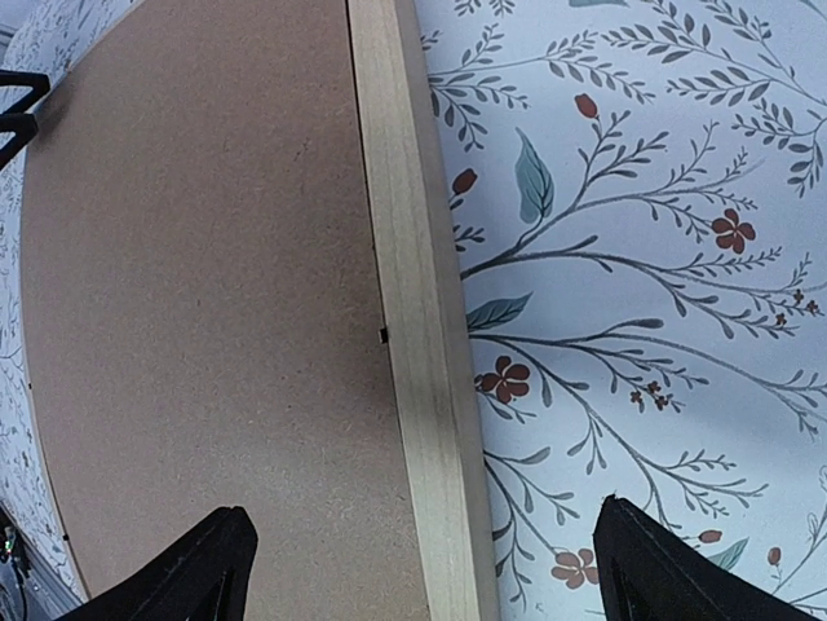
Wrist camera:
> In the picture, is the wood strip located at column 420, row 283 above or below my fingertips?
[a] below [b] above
[b]
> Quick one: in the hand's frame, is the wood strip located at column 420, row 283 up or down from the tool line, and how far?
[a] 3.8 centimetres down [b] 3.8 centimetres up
[b]
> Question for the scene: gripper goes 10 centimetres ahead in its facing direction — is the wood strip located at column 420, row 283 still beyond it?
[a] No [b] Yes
[a]
